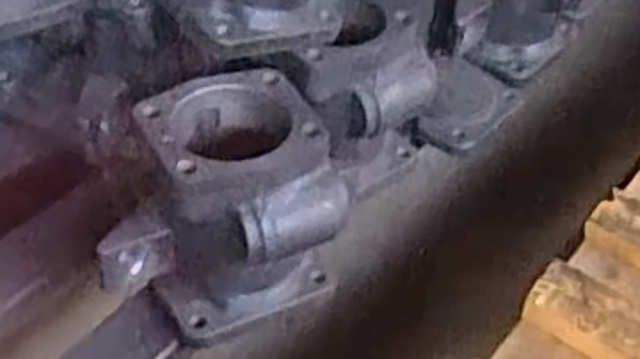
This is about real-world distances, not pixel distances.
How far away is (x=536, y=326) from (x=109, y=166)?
33.0 cm

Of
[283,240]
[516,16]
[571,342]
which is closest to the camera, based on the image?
[283,240]

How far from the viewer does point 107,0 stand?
2.331 ft

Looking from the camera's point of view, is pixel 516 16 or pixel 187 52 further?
pixel 516 16

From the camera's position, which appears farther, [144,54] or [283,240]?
[144,54]

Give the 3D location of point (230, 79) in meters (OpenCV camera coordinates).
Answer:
(-0.058, -0.065, 0.677)

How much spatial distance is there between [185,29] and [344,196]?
0.159 metres

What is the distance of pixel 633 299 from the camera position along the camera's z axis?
74.4 cm

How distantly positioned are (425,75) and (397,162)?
0.077 m

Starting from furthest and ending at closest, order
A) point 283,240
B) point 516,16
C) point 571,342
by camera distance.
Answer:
point 516,16
point 571,342
point 283,240

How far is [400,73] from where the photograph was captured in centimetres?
74.3

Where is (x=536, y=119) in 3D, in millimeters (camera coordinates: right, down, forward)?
(210, -58, 1013)

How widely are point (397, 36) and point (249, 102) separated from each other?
121mm

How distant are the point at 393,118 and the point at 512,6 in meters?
0.178

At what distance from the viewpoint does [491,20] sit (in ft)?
2.912

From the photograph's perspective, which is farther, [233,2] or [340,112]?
[340,112]

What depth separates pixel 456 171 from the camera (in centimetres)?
99.8

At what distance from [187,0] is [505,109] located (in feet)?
1.027

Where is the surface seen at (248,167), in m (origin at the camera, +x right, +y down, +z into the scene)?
(-0.042, -0.007, 0.616)

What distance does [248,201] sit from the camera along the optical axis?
2.048 feet

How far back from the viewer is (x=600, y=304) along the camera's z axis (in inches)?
28.66

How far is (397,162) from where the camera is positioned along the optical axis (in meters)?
0.807

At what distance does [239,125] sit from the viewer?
696 mm
